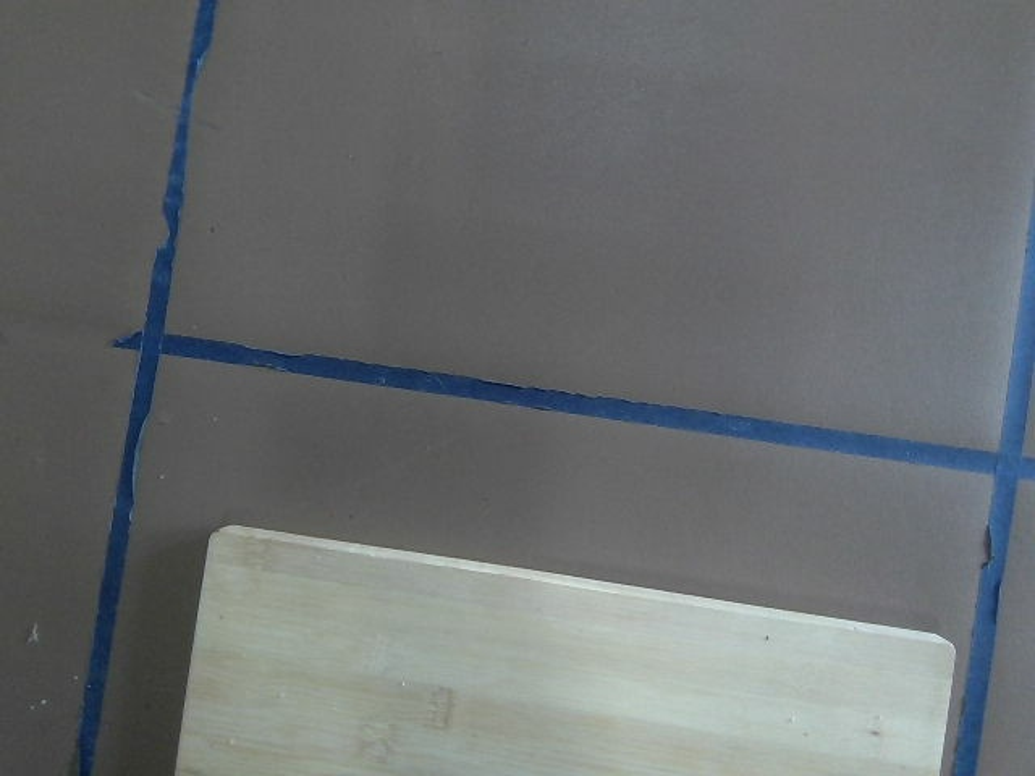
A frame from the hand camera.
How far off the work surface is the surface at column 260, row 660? The surface at column 260, row 660 is 0.016 metres above the work surface.
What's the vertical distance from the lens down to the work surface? The camera is 0.352 metres above the work surface.
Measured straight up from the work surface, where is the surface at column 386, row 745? Measured up from the work surface, the surface at column 386, row 745 is at 0.016 metres.
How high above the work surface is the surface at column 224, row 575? The surface at column 224, row 575 is 0.016 metres above the work surface.
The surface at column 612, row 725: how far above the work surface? Relative to the work surface, the height of the surface at column 612, row 725 is 0.015 metres.
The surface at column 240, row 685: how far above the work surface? The surface at column 240, row 685 is 0.017 metres above the work surface.
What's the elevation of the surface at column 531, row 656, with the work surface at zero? Measured up from the work surface, the surface at column 531, row 656 is at 0.015 metres.
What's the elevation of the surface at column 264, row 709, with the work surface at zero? Relative to the work surface, the height of the surface at column 264, row 709 is 0.017 metres.
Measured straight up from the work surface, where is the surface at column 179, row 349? Relative to the work surface, the height of the surface at column 179, row 349 is 0.000 metres.
